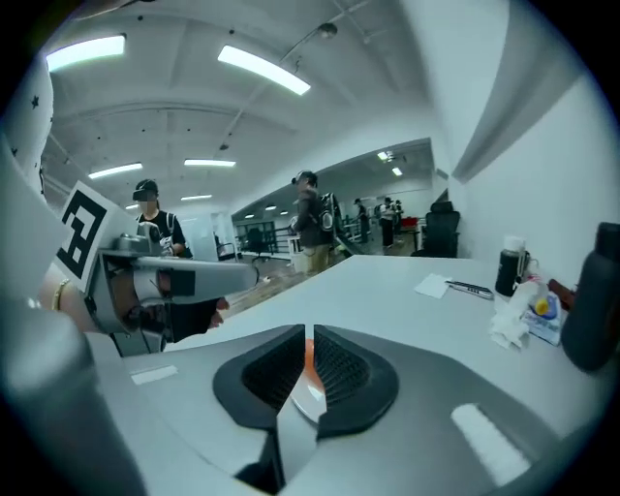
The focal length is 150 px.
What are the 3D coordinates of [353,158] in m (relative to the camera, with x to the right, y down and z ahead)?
(0.794, -1.698, 2.384)

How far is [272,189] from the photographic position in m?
3.853

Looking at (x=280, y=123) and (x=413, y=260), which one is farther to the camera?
(x=280, y=123)

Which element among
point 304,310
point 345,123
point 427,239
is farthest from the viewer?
point 345,123

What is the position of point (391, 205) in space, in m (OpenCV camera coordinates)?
(2.263, -1.233, 3.653)

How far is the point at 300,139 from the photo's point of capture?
117.02 inches

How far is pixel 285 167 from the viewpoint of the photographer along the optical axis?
11.254 feet

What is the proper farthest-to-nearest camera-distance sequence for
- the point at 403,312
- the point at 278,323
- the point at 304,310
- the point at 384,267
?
the point at 384,267
the point at 304,310
the point at 278,323
the point at 403,312

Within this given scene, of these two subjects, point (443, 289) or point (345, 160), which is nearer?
point (443, 289)

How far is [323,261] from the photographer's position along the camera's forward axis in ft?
5.012

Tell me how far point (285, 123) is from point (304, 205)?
2728 millimetres

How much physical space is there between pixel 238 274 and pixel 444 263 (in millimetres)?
742

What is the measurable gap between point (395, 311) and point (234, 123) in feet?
12.360

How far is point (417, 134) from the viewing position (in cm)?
157.4

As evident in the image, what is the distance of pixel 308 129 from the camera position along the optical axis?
9.087ft

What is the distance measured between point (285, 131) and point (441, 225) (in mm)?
3666

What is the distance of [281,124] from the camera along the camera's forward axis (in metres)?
2.634

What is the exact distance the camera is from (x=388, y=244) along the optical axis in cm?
387.5

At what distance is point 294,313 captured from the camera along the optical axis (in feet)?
1.273

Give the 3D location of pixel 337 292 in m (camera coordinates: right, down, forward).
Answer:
(0.092, 0.139, 0.474)

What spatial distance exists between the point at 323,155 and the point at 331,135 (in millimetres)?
454

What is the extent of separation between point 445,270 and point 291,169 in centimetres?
369.8

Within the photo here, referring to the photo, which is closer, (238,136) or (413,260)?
(413,260)
